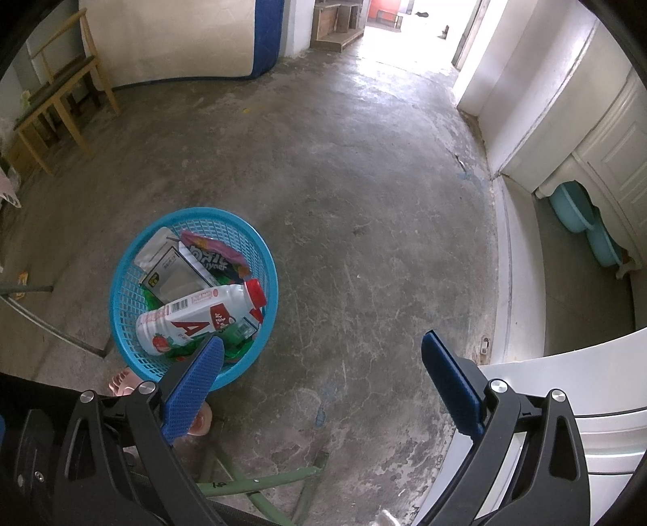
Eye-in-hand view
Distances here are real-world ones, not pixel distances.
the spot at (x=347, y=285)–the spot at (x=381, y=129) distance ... 0.530 m
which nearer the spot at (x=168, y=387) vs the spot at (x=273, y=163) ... The spot at (x=168, y=387)
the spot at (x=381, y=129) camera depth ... 0.690 m
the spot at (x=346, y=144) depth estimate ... 0.647 m
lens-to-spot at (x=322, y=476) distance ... 0.346 m
